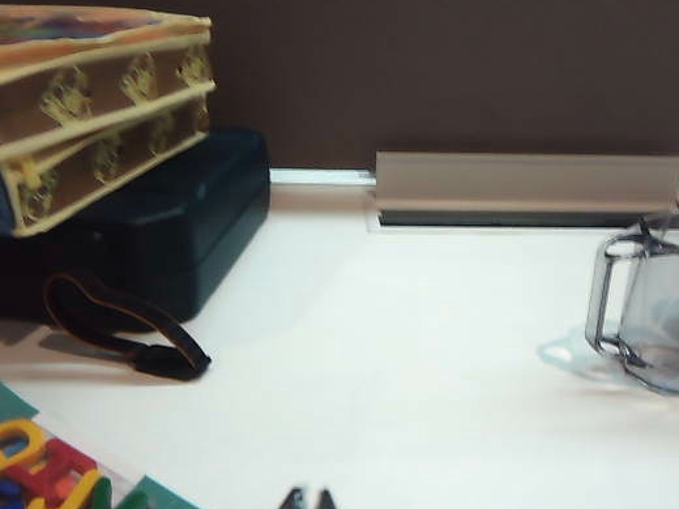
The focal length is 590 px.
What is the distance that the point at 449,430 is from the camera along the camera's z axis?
344mm

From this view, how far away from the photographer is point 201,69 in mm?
524

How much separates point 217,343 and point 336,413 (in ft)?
0.372

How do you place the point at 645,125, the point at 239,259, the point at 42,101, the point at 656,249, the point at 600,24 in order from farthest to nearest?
the point at 645,125, the point at 600,24, the point at 239,259, the point at 42,101, the point at 656,249

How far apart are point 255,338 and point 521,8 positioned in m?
0.471

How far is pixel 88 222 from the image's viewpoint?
40.0cm

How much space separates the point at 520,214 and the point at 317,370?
36.6 centimetres

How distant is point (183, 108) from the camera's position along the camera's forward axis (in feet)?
1.747

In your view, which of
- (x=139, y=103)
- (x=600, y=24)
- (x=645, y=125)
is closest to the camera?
(x=139, y=103)

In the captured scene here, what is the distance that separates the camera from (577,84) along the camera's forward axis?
68.5cm

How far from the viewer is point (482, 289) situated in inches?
19.84

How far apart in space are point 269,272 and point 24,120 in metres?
0.229

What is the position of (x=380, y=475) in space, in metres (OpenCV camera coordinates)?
(0.022, 0.118, 0.312)

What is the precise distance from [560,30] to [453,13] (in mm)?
122

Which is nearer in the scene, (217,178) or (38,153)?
(38,153)

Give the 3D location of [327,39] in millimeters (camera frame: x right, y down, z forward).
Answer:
(-13, -236, 666)

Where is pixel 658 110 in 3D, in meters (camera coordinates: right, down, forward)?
(0.380, -0.172, 0.700)

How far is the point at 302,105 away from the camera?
2.293 ft

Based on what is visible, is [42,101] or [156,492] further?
[42,101]

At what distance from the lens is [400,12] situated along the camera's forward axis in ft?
2.140

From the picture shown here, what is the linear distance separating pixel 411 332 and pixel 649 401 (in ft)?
0.538

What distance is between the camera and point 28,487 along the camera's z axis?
25.8 cm
